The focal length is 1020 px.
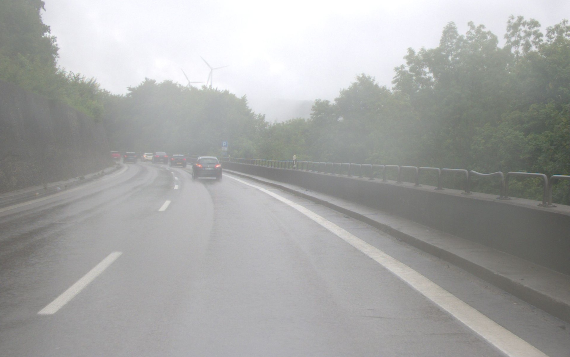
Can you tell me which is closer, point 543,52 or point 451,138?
point 543,52

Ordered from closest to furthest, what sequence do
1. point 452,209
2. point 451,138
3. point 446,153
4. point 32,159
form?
point 452,209 → point 32,159 → point 446,153 → point 451,138

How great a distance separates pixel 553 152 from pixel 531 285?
33.3 metres

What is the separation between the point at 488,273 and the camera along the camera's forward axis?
40.8 ft

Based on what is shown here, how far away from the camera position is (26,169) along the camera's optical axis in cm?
3712

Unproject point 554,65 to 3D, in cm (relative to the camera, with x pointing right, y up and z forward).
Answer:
(1234, 495, 4626)

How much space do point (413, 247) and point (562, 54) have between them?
3235cm

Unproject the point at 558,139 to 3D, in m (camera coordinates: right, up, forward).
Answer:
(11.53, 1.49, 42.53)

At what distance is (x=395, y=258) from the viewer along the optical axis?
50.2ft

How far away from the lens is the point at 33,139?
4030 cm

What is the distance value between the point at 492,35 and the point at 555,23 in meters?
5.40

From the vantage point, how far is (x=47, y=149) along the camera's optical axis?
142 ft

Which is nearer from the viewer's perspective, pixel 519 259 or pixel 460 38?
pixel 519 259

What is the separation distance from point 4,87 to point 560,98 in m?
24.1

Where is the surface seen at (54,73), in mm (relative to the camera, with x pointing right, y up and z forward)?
(-11890, 5236, 52809)

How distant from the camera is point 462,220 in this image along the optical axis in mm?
17315

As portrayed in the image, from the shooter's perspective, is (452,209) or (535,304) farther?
(452,209)

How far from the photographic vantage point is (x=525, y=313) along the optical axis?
1012cm

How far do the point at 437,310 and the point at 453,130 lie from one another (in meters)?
58.1

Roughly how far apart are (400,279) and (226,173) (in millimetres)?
50343

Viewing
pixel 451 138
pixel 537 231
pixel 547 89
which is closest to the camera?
pixel 537 231

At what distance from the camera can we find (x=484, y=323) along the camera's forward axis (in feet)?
31.4

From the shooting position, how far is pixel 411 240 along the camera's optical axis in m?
17.9
